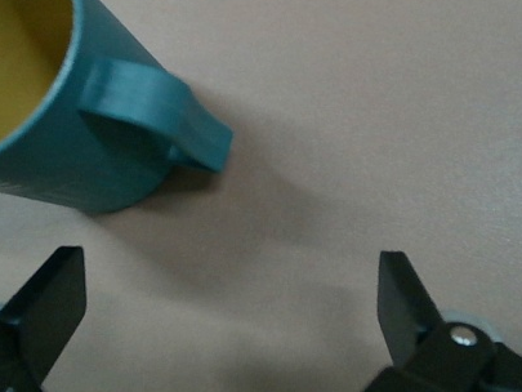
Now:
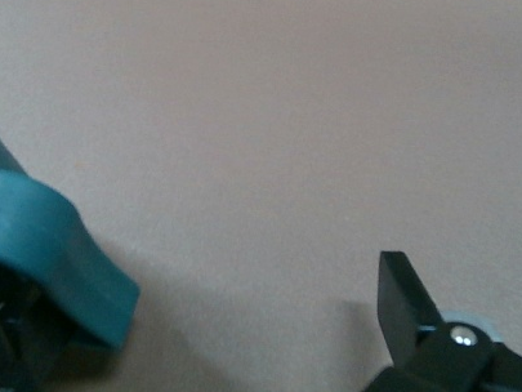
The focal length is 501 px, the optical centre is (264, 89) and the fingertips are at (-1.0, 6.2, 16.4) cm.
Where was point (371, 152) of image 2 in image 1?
out of view
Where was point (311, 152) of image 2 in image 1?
out of view
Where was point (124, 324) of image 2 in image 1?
[223, 156]
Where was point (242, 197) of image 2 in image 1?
[299, 29]
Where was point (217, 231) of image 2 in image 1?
[281, 57]
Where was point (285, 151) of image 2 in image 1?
out of view
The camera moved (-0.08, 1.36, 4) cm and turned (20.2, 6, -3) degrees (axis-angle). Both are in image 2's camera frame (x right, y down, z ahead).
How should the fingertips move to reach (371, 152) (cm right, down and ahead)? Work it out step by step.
In image 1: out of view, so can't triangulate
Depth ≈ 19.6 cm
Right of the camera = (x − centre x) × depth / focal length = (371 − 264) × 19.6 / 501 = 4.2 cm
Down from the camera = (y − centre y) × depth / focal length = (152 − 89) × 19.6 / 501 = 2.5 cm
Offset = (right, down, depth) − fingertips = (4.2, 2.5, 19.6) − (-1.0, 6.2, 16.4) = (5.2, -3.7, 3.2) cm
Between the fingers? no
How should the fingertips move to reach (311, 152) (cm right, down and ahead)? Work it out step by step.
In image 1: out of view, so can't triangulate
Depth ≈ 19.9 cm
Right of the camera = (x − centre x) × depth / focal length = (311 − 264) × 19.9 / 501 = 1.9 cm
Down from the camera = (y − centre y) × depth / focal length = (152 − 89) × 19.9 / 501 = 2.5 cm
Offset = (right, down, depth) − fingertips = (1.9, 2.5, 19.9) − (-1.0, 6.2, 16.4) = (2.9, -3.7, 3.5) cm
Between the fingers? no
